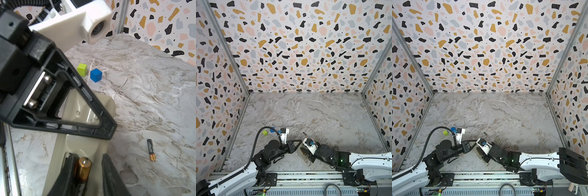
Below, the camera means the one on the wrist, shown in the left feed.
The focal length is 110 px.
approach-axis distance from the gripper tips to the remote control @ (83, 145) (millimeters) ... 7
